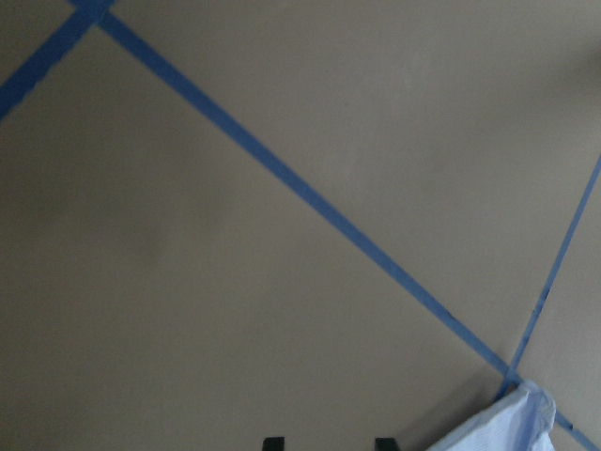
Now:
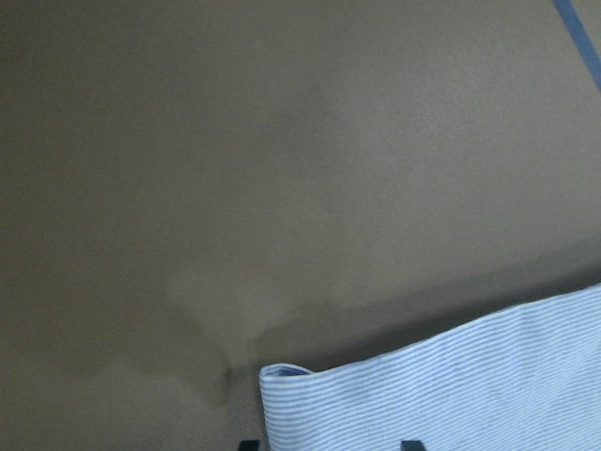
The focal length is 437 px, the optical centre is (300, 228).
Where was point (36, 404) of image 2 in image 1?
out of view
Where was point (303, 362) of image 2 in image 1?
out of view
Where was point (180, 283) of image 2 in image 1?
out of view
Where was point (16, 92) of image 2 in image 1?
out of view
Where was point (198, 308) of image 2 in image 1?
out of view
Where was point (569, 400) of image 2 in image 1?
out of view
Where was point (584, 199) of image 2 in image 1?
[422, 400]
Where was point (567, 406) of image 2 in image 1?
out of view
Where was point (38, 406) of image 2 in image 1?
out of view
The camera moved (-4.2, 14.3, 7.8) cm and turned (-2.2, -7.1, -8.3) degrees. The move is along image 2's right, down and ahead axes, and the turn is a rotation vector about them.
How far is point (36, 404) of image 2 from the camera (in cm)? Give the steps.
Match in image 1: out of view, so can't triangulate
Estimated depth ≈ 14.4 cm
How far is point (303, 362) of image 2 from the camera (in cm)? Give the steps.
Match in image 1: out of view, so can't triangulate
Estimated depth ≈ 18.1 cm
